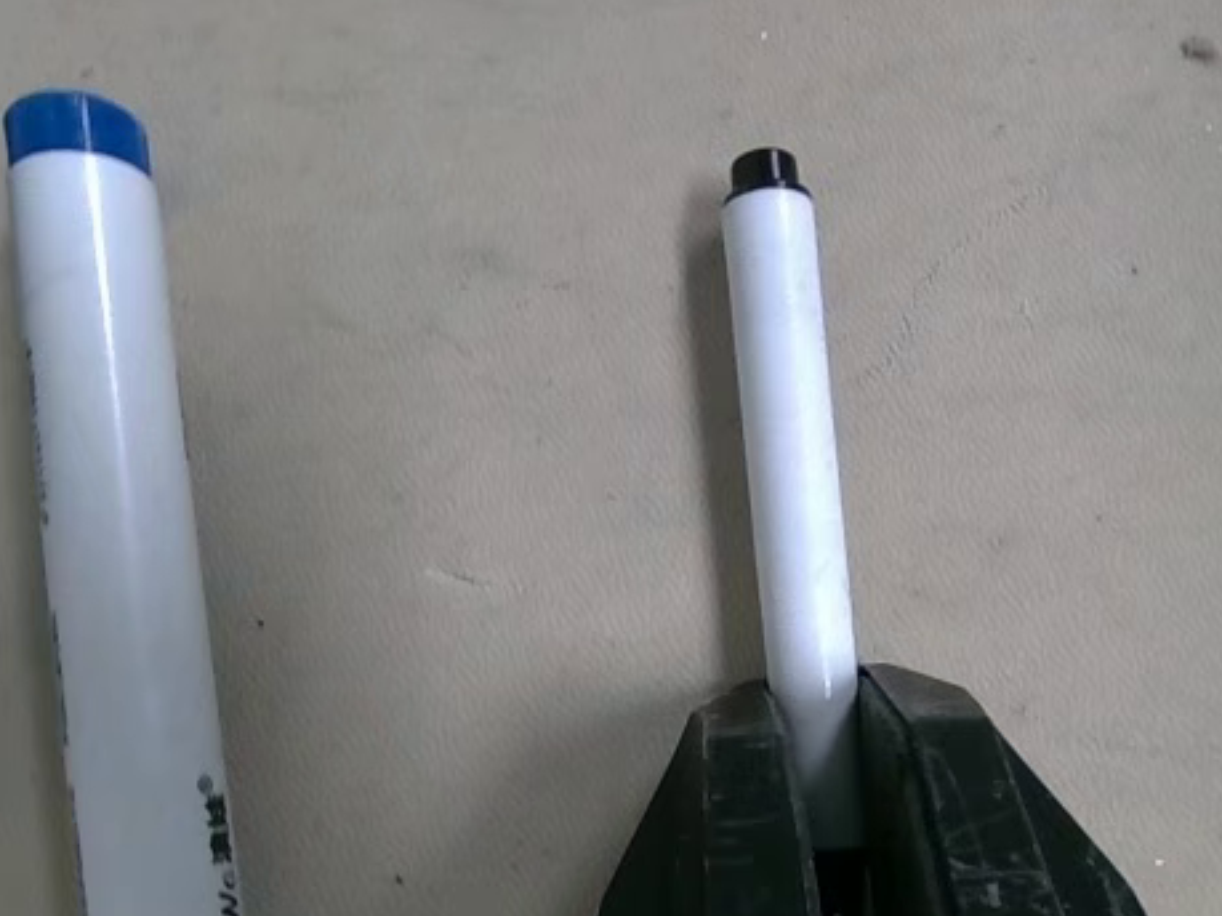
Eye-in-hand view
the thin white marker seen at (x=789, y=483) length:
68 millimetres
